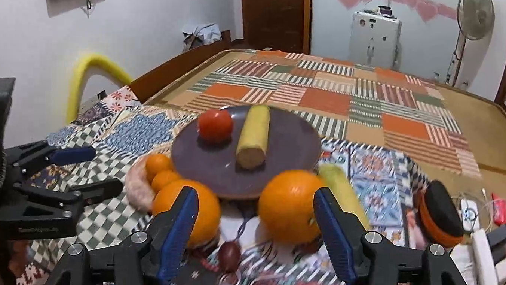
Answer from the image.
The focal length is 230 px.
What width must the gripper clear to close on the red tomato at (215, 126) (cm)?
approx. 4.7 cm
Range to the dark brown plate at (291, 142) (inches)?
approx. 12.2 in
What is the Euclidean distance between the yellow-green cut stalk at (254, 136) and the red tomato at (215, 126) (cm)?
approx. 5.8 cm
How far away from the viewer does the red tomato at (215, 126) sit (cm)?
approx. 30.0 cm
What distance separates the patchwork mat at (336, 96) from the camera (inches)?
approx. 33.2 in
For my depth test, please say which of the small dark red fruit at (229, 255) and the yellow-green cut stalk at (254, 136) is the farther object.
the yellow-green cut stalk
